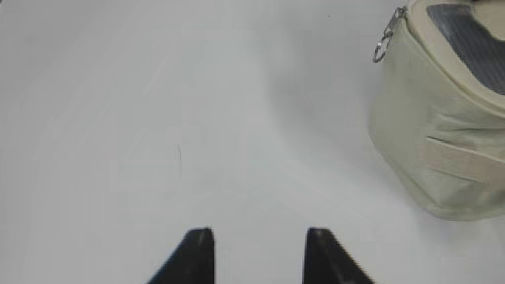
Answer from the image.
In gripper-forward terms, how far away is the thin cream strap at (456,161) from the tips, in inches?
7.6 in
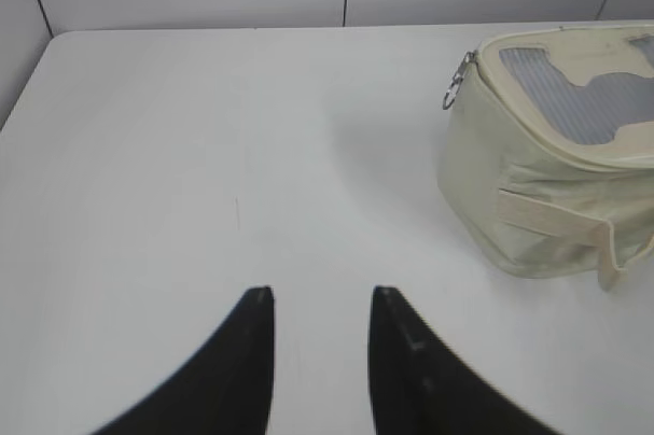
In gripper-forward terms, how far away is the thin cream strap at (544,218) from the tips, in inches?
7.5 in
